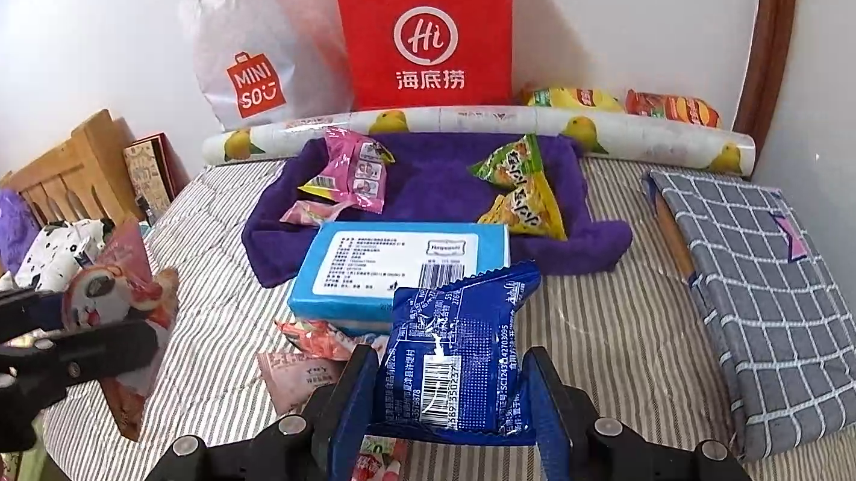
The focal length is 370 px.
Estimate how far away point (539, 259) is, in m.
0.311
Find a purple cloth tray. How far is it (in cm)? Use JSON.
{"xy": [437, 200], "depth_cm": 40.7}
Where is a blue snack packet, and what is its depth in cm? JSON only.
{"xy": [454, 351], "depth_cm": 11.1}
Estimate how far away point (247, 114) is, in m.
0.477
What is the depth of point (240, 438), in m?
0.222
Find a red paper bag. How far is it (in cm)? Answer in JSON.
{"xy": [426, 31], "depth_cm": 41.2}
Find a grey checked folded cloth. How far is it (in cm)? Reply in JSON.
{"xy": [769, 283], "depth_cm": 27.1}
